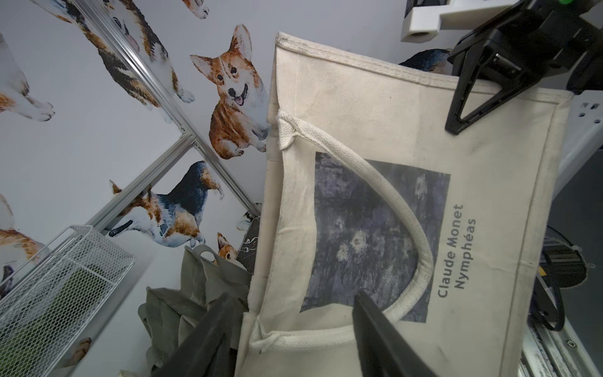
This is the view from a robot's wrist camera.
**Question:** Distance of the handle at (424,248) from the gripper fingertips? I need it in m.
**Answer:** About 0.205 m straight-line.

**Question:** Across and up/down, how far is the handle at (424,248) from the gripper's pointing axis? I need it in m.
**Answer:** Move 0.146 m right and 0.080 m down.

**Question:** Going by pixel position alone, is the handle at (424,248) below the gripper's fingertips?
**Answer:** No.

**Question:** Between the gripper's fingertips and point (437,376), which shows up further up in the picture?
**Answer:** In the picture, the gripper's fingertips appear further up.

